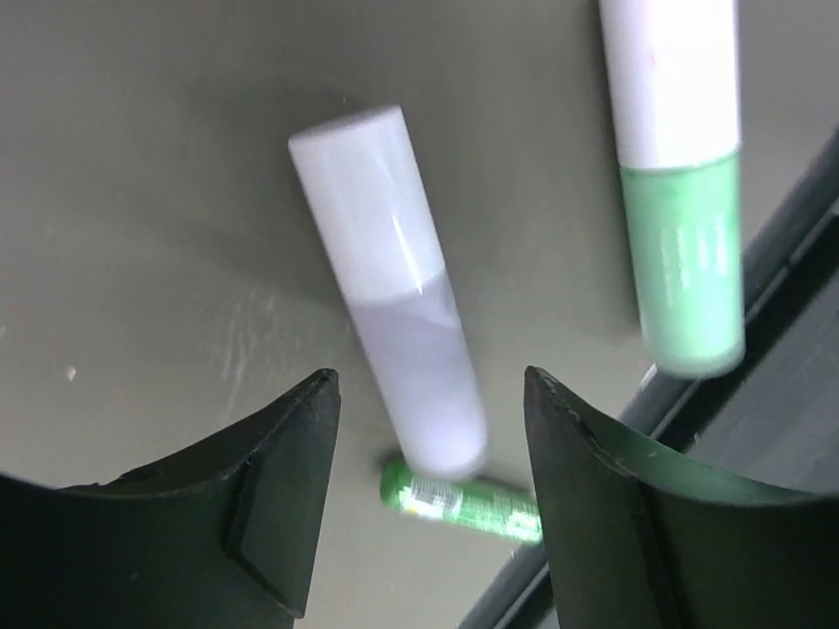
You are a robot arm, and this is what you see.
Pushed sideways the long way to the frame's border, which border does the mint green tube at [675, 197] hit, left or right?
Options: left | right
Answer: left
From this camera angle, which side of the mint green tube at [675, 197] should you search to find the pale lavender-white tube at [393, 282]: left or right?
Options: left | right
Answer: left
